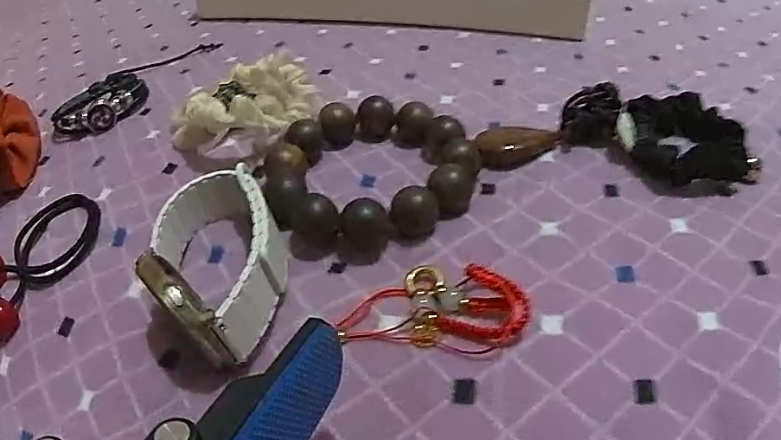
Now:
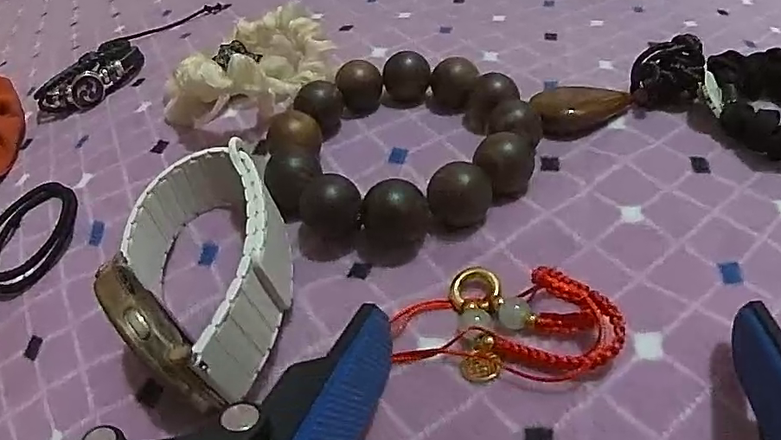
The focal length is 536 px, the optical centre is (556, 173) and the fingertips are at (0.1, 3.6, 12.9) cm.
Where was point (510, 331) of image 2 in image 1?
[448, 311]
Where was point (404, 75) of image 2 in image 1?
[373, 116]
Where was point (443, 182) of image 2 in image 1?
[401, 201]
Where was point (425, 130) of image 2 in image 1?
[390, 160]
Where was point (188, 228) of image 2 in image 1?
[198, 234]
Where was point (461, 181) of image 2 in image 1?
[415, 201]
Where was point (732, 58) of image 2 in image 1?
[645, 102]
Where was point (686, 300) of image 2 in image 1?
[585, 292]
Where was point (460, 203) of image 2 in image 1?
[414, 218]
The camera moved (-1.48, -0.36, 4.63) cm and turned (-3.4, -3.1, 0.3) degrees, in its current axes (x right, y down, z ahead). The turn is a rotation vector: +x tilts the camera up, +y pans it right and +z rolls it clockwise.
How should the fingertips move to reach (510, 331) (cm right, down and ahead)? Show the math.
Same point in image 1: (448, 311)
Lens distortion: small
With the camera's turn undone = (448, 311) rotated by (3.4, 3.1, -0.3) degrees = (480, 277)
Parallax in y = 277 - 331 = -54 px
Pixels from centre = 277 - 173 = 104 px
Depth = (focal length · move down - pixels from centre · move ahead) / parallax = (536 · (-0.36) - 104 · 4.63) / (-54) = (-192.96 - 481.52) / (-54) = -674.48 / (-54) = 12.5 cm
Right of the camera = (x - centre x) · depth / focal length = (510 - 556) · 12.5 / 536 = -1.1 cm
Down from the camera = (y - centre y) · depth / focal length = (331 - 173) · 12.5 / 536 = 3.7 cm
From the fingertips = (right, down, depth) - fingertips = (-1.1, 3.7, 12.5) - (0.1, 3.6, 12.9) = (-1.2, 0.1, -0.4) cm
Would the fingertips close on that exact spot? yes
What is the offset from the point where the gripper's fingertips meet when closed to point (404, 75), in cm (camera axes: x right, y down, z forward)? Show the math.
Same point in image 1: (373, 116)
Lens distortion: small
With the camera's turn undone = (373, 116) rotated by (3.4, 3.1, -0.3) degrees = (403, 86)
Parallax in y = 86 - 75 = 11 px
Pixels from centre = 86 - 173 = -87 px
Depth = (focal length · move down - pixels from centre · move ahead) / parallax = (536 · (-0.36) - (-87) · 4.63) / 11 = (-192.96 - (-402.81)) / 11 = 209.85 / 11 = 19.1 cm
Right of the camera ≈ -5.6 cm
Down from the camera ≈ -3.6 cm
From the fingertips = (right, down, depth) - fingertips = (-5.6, -3.6, 19.1) - (0.1, 3.6, 12.9) = (-5.7, -7.2, 6.2) cm
Would the fingertips close on that exact spot? no
